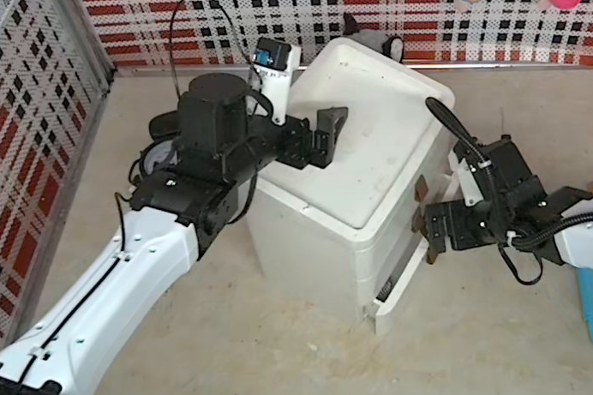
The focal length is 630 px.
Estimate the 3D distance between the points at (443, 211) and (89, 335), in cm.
49.6
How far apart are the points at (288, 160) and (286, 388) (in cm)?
34.2
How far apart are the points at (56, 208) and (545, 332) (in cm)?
84.3
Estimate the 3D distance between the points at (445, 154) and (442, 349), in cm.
27.7
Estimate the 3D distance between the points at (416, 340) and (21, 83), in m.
0.741
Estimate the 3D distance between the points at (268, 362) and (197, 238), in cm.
38.4
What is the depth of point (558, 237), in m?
0.648
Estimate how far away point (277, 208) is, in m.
0.744
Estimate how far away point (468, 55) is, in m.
1.277
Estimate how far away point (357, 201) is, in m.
0.756
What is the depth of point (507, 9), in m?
1.200
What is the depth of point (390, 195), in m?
0.757
